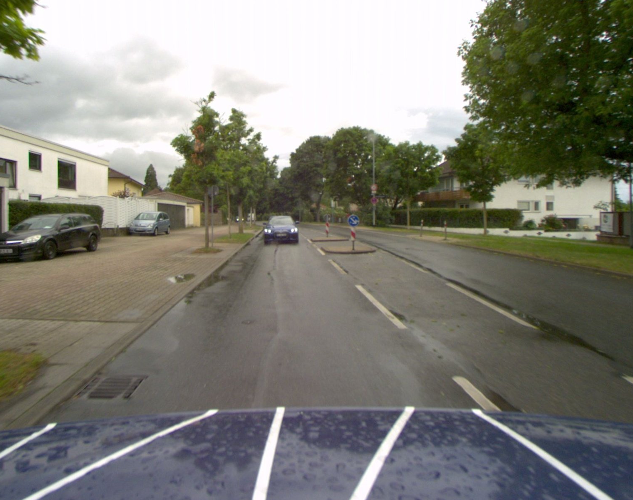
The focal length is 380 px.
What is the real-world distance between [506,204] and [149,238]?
33647 millimetres

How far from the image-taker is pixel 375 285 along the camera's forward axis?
358 inches

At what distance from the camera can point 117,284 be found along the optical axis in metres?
8.60

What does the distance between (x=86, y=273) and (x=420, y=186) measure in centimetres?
2958

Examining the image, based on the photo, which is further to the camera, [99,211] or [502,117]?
[99,211]

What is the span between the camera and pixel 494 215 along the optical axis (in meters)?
34.3

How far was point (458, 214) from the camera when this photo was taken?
35.1m

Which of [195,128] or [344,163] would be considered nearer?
[195,128]

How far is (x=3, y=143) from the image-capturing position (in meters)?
19.7

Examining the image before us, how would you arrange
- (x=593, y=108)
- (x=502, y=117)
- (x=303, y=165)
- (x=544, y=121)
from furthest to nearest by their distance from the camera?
1. (x=303, y=165)
2. (x=544, y=121)
3. (x=502, y=117)
4. (x=593, y=108)

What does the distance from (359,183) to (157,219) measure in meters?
26.4

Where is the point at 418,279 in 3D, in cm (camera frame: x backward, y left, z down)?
(-971, -240, 70)

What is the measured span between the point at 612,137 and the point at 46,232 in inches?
717

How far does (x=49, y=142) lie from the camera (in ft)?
78.1

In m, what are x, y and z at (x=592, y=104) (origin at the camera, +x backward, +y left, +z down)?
(-12.29, -8.39, -4.54)

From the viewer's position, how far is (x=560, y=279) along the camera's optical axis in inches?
373

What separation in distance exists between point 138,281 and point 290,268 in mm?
4554

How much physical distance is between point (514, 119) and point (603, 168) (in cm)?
378

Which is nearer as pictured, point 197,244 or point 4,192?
point 4,192

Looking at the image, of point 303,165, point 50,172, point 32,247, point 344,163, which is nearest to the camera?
point 32,247

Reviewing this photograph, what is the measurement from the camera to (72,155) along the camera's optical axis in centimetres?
2682

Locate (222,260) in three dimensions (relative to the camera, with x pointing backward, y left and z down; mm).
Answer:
(-13471, 3442, 349)

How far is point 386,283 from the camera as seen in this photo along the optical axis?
937 cm
